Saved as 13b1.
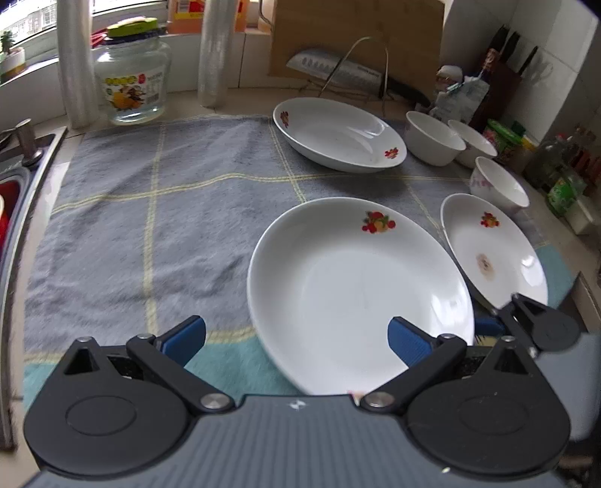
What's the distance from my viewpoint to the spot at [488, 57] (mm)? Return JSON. {"result_mm": 415}
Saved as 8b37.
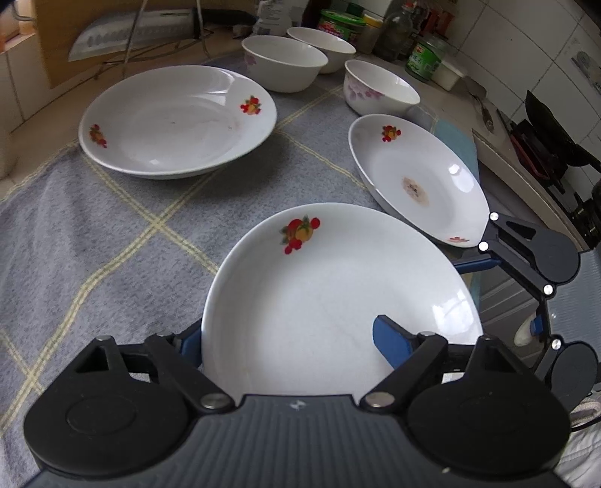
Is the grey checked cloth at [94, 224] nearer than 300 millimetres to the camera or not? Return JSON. {"result": true}
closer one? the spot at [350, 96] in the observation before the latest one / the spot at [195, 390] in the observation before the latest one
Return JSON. {"result": "spot at [195, 390] in the observation before the latest one"}
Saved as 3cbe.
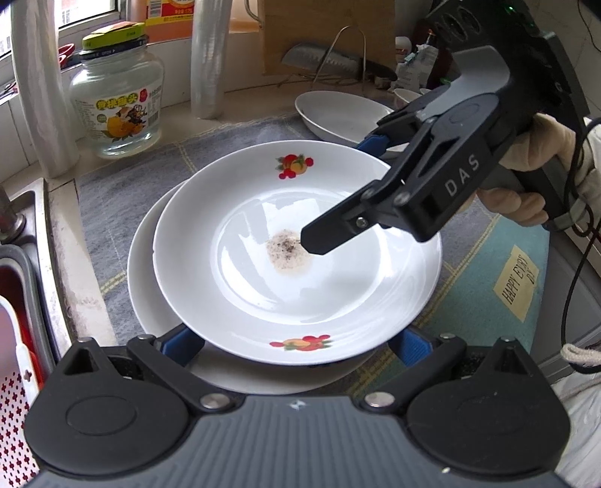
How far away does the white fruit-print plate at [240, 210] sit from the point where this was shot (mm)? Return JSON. {"result_mm": 196}
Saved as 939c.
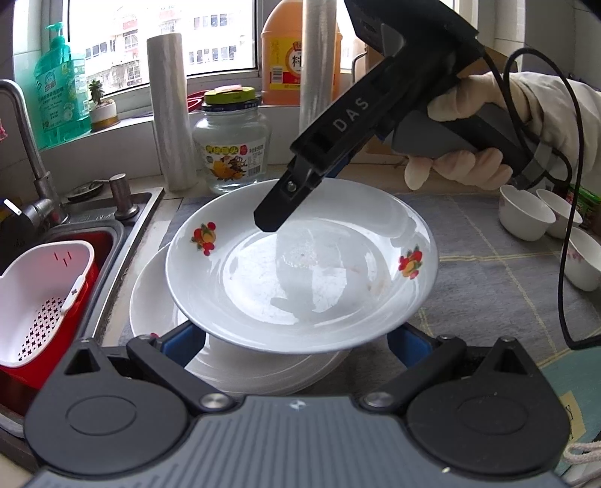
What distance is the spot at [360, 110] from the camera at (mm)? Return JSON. {"result_mm": 111}
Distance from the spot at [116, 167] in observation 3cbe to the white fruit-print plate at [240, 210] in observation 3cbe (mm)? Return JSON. {"result_mm": 172}
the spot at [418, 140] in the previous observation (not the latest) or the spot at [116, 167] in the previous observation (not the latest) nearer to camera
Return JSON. {"result": "spot at [418, 140] in the previous observation (not the latest)"}
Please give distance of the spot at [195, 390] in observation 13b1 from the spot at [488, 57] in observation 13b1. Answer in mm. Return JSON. {"result_mm": 763}
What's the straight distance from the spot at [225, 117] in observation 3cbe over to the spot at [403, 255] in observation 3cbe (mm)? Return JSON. {"result_mm": 310}
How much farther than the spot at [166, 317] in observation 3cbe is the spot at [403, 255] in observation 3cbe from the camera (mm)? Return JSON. {"result_mm": 22}
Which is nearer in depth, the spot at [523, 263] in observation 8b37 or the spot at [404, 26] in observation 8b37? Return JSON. {"result": "spot at [523, 263] in observation 8b37"}
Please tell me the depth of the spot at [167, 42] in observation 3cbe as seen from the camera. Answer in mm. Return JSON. {"result_mm": 274}
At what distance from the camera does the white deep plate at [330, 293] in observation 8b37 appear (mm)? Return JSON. {"result_mm": 176}
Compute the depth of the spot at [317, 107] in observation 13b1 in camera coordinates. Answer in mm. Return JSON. {"result_mm": 379}
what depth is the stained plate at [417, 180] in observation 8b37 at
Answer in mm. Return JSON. {"result_mm": 286}
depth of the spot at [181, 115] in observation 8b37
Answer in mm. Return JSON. {"result_mm": 237}
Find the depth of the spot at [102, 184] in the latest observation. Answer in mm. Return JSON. {"result_mm": 420}
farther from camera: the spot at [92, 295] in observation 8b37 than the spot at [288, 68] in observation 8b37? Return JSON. {"result": false}
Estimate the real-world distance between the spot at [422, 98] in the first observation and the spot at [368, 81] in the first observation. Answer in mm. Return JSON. {"result_mm": 129}
